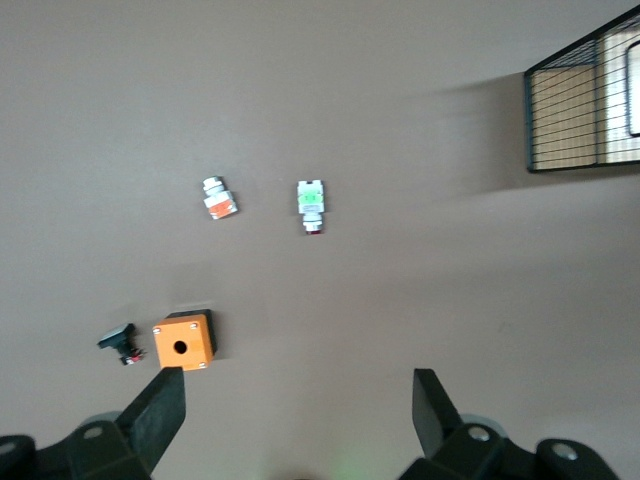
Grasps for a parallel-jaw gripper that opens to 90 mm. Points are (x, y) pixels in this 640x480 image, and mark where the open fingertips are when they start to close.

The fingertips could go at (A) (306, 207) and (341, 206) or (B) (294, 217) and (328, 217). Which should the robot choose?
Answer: B

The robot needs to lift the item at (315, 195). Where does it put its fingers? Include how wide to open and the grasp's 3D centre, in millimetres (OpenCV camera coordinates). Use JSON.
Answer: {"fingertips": [[293, 206], [329, 205]], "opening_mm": 56, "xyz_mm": [-19, -61, 616]}

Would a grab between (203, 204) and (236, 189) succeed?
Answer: Yes

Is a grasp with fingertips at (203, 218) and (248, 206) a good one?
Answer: Yes

